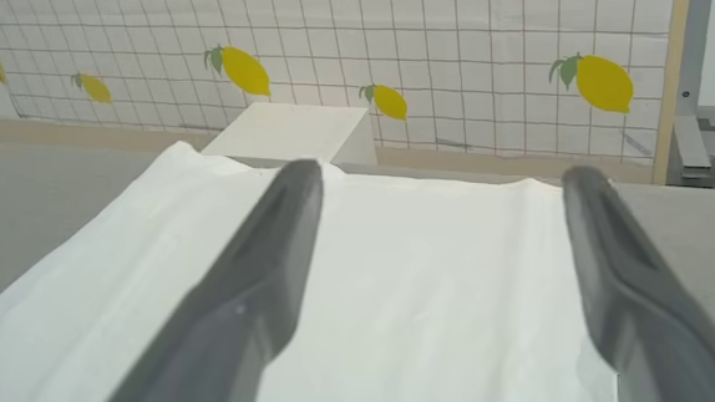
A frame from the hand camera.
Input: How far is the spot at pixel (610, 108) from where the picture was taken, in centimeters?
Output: 80.1 centimeters
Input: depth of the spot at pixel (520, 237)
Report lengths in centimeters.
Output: 35.5 centimeters
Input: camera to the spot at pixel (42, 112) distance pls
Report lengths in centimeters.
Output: 123.2 centimeters
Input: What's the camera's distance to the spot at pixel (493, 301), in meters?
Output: 0.320 meters
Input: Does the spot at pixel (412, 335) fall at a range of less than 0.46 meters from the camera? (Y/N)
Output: Y
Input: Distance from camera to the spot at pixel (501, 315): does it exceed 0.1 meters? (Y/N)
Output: Y
